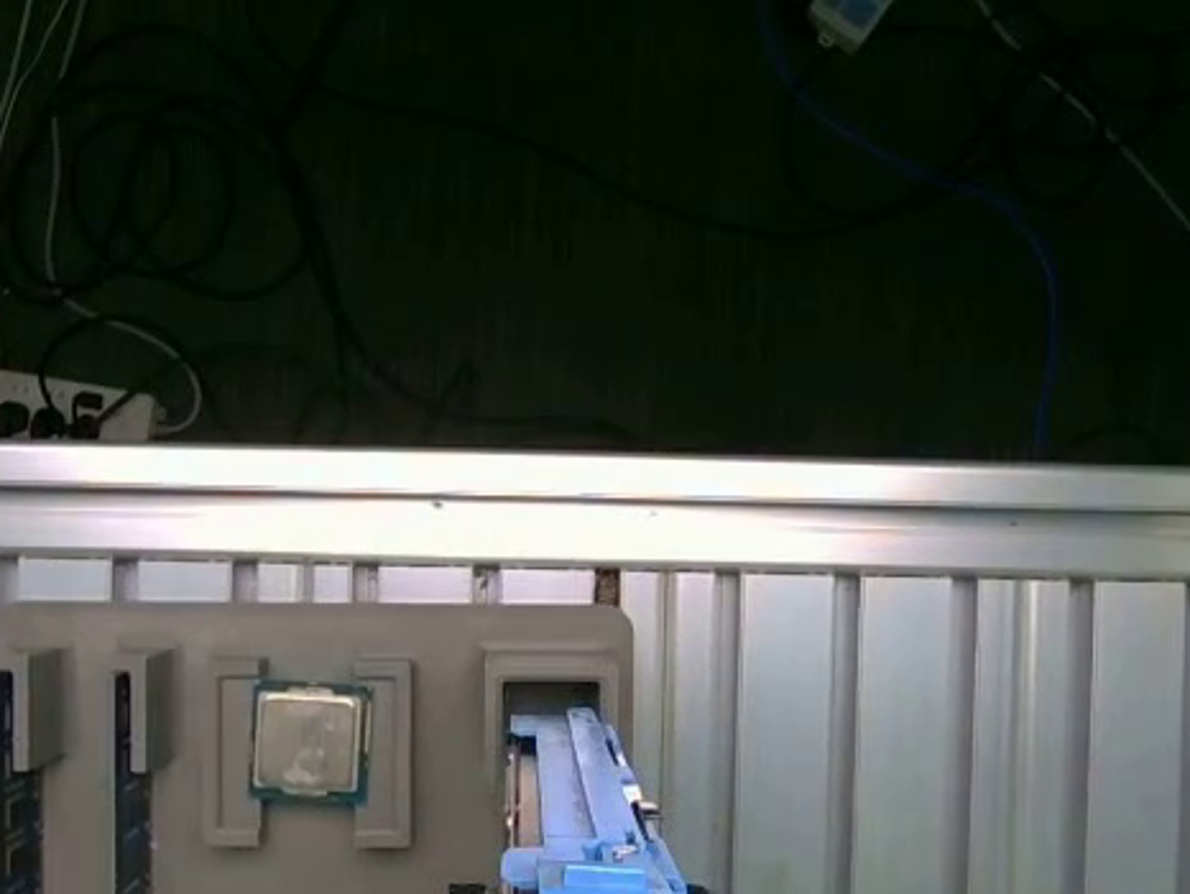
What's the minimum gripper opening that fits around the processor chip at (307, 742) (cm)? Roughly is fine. 4 centimeters
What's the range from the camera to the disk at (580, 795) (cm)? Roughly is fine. 19 centimeters
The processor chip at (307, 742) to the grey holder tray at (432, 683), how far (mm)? 43 millimeters
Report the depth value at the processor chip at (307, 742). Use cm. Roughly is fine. 31 centimeters
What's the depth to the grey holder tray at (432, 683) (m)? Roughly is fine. 0.32 meters
